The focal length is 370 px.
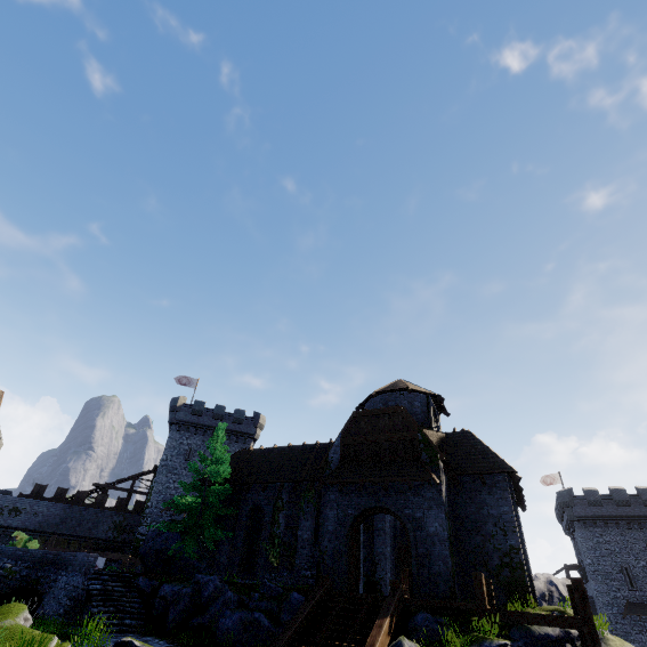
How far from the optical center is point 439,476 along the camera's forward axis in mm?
17430

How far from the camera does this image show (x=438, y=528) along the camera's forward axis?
52.9ft

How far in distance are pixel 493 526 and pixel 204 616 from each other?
13.9 meters

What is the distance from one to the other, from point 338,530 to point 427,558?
14.7 feet

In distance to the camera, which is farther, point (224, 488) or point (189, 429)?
point (189, 429)

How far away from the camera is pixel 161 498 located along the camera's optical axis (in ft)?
125

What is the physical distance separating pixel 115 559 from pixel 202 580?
25.5 meters

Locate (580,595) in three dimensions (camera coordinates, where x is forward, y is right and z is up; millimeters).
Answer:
(11171, 8093, -8686)

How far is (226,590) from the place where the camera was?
47.4 ft

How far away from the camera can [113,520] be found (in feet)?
122

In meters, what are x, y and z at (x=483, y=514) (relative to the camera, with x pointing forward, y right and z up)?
(18.29, 8.18, -9.96)

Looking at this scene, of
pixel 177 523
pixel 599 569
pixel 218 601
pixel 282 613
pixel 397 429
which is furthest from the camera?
pixel 599 569

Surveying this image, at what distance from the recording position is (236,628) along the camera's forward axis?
41.3 feet

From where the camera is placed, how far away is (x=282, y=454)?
87.6ft

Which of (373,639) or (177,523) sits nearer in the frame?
(373,639)

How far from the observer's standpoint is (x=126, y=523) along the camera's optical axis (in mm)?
37435

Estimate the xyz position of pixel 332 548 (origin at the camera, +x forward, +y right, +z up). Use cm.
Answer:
(1750, 45, -1133)

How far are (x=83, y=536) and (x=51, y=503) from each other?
4715 mm

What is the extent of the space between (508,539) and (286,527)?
12.5m

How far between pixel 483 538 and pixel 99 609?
1742cm

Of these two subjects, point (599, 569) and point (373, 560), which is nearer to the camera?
point (373, 560)

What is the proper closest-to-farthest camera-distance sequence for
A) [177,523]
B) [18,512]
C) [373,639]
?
1. [373,639]
2. [177,523]
3. [18,512]

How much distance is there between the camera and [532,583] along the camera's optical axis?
16.3 m
